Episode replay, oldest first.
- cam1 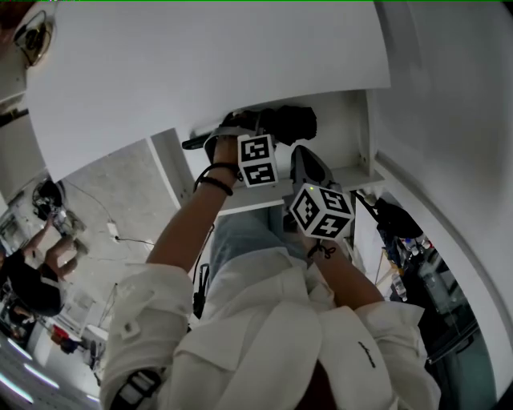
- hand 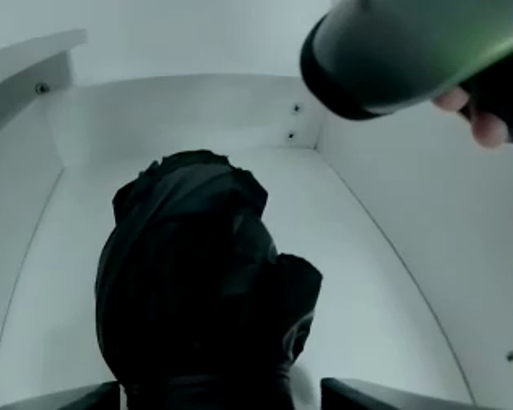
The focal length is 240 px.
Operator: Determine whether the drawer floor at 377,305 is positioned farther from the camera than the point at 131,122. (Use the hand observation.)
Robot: no
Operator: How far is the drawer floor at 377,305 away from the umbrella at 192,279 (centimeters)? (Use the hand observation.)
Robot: 15.7
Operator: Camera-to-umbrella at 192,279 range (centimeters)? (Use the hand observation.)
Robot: 8.7
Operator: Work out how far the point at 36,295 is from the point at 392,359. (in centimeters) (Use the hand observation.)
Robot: 25.5
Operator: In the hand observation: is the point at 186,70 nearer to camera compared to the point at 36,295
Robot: no
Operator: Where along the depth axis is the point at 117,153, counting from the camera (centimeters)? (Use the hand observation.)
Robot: 25.4
